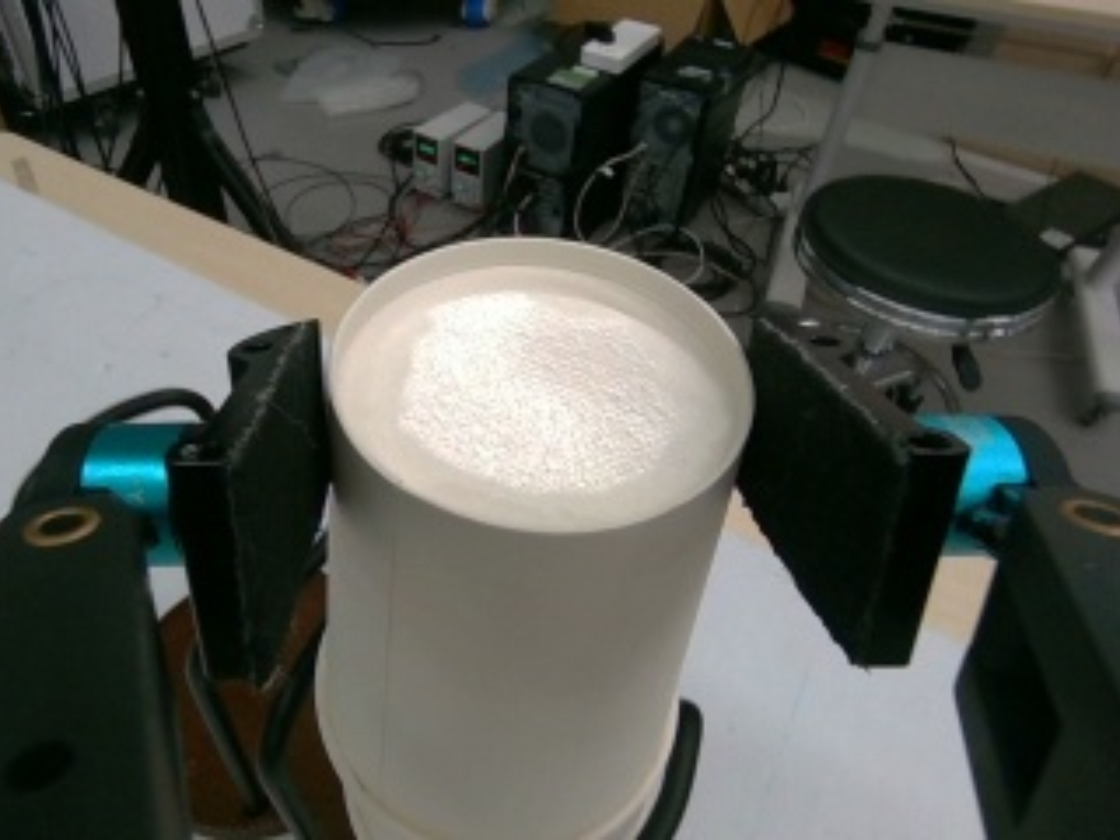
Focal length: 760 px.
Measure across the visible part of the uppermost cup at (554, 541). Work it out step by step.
Real size ~ 5.1 cm
Opposite edges: (331, 534), (713, 547)
Size in the image = sqrt((713 - 331)**2 + (547 - 534)**2) = 382 px
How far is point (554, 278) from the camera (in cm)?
11.8
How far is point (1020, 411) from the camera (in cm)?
142.3
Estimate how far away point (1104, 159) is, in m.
1.457
